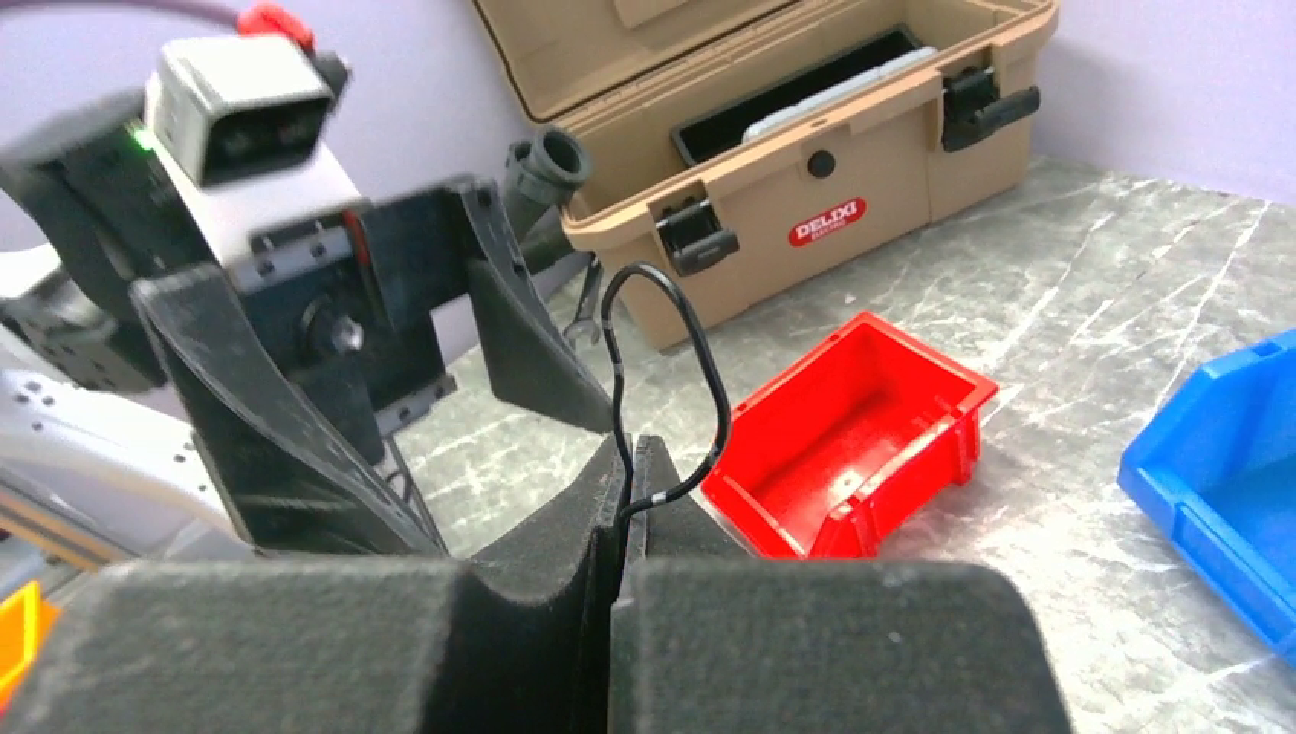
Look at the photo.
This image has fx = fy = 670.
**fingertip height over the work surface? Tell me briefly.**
To bring its tips level with the work surface, the hand must descend 327 mm.

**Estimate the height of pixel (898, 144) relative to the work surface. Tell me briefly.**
Relative to the work surface, the height of pixel (898, 144) is 118 mm.

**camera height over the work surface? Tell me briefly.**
The camera is 435 mm above the work surface.

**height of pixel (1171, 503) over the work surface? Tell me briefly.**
Measured up from the work surface, pixel (1171, 503) is at 55 mm.

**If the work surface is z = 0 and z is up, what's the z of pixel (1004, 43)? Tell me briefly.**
Relative to the work surface, the height of pixel (1004, 43) is 172 mm.

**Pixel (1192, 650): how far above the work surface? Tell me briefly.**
Relative to the work surface, the height of pixel (1192, 650) is 0 mm.

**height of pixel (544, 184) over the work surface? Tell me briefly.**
Relative to the work surface, the height of pixel (544, 184) is 206 mm.

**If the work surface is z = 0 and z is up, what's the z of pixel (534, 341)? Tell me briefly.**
Pixel (534, 341) is 277 mm above the work surface.

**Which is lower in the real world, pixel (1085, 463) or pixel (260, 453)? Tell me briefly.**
Of pixel (1085, 463) and pixel (260, 453), pixel (1085, 463) is lower.

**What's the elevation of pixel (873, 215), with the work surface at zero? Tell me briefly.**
Pixel (873, 215) is 52 mm above the work surface.

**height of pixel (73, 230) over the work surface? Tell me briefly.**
Pixel (73, 230) is 381 mm above the work surface.

